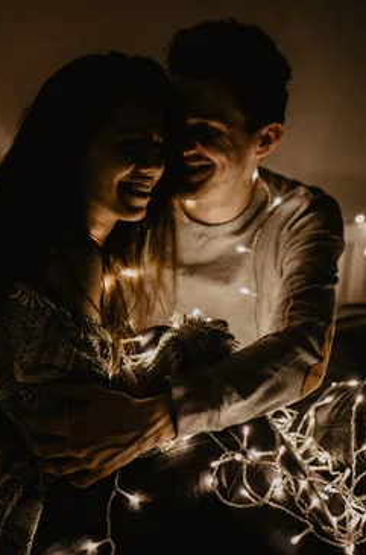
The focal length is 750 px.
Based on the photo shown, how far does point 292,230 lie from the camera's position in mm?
1799

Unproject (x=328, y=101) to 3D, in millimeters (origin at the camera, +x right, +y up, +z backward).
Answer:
(463, 560, -2429)

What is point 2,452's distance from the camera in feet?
4.45

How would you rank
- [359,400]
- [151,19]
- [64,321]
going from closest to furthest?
[64,321] < [359,400] < [151,19]

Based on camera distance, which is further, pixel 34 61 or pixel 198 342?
pixel 34 61

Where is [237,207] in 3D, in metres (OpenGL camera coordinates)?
(0.13, 0.17, -1.87)

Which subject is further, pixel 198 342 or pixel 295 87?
pixel 295 87

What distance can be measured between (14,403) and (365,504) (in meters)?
0.77

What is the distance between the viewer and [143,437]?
1.33 meters

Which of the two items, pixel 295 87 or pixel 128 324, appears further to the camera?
pixel 295 87

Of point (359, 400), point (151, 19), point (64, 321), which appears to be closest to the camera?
point (64, 321)

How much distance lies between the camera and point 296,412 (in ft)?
5.78

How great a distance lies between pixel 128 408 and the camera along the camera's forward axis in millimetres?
1314

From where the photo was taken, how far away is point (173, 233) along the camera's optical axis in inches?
70.9

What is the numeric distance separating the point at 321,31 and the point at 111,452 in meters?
1.61

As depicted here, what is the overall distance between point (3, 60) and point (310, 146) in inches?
40.0

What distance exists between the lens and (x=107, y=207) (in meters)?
1.50

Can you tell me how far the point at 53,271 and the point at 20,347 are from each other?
164mm

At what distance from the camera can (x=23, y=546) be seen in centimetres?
126

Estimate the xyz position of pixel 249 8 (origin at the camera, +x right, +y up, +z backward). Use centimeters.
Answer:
(21, 83, -235)

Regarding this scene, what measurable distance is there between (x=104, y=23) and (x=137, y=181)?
106 centimetres

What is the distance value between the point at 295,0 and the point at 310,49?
0.50 feet

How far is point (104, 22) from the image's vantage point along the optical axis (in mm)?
2345
